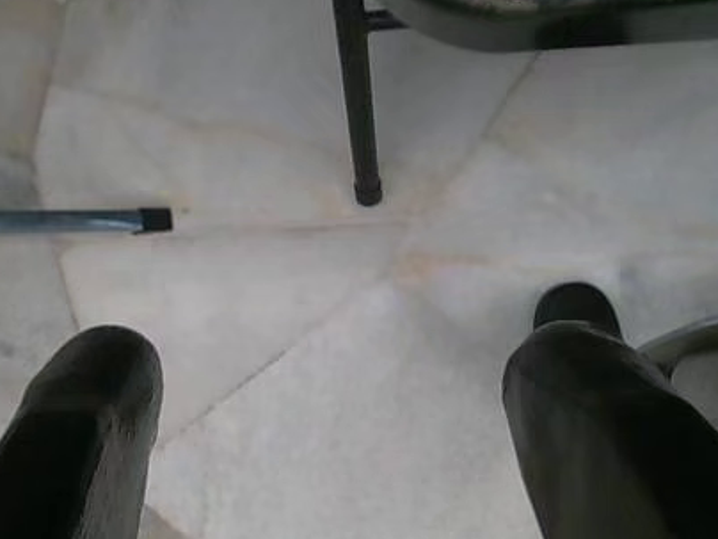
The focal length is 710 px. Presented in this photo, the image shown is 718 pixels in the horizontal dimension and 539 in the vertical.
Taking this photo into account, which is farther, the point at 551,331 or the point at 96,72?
the point at 96,72

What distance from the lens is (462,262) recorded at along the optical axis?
606 mm

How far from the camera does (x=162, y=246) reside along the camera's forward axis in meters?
0.625

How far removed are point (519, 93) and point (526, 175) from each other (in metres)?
0.067

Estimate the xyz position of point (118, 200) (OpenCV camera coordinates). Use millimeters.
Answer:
(-218, -62, 629)

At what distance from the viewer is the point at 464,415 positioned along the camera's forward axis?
1.968ft

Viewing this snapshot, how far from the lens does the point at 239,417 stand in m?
0.613

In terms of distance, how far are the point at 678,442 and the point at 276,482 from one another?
57.1 centimetres

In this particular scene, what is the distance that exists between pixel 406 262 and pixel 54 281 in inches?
12.62

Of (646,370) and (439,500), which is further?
(439,500)

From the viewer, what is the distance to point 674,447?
0.072 meters

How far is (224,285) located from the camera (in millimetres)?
620

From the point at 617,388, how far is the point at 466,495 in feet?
1.790

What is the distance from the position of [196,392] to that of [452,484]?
236 millimetres

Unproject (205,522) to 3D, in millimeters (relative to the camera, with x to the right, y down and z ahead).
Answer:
(-138, 228, 610)

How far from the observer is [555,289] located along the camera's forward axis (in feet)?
1.952

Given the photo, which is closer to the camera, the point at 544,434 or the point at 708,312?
the point at 544,434

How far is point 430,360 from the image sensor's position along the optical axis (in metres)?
0.605

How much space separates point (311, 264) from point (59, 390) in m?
0.540

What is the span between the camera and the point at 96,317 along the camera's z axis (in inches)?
24.60

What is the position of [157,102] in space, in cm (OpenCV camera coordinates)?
(-18.0, -14.8, 63.1)
